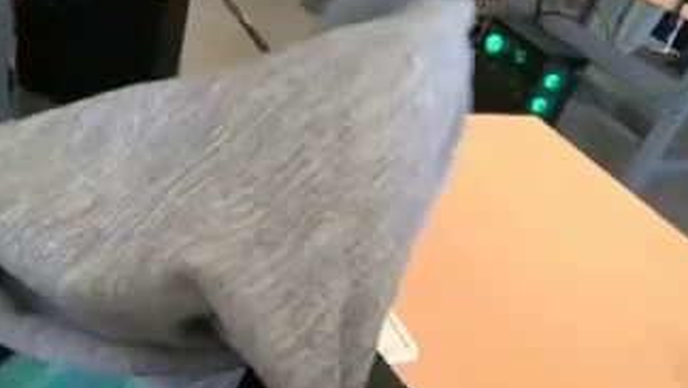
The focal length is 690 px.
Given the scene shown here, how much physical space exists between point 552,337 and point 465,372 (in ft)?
0.507

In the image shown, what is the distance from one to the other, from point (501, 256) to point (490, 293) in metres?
0.098

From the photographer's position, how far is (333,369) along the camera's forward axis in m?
0.090

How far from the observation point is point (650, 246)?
1.124 meters

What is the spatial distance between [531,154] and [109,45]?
161.1 centimetres

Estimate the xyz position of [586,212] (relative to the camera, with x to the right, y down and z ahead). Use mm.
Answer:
(379, 33, 1169)

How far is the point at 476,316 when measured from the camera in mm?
835

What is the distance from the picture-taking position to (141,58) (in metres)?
2.360

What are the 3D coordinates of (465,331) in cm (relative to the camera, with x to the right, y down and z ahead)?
(13.6, 15.8, 80.4)

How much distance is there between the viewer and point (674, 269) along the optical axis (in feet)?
3.552

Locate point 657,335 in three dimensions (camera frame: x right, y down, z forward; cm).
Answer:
(38.7, 18.0, 91.4)

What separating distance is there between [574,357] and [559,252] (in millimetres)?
235

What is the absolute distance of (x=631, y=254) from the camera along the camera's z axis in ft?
3.559

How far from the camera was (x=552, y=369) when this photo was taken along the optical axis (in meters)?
0.790

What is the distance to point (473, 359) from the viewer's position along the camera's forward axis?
30.02 inches

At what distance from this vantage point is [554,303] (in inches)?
35.73
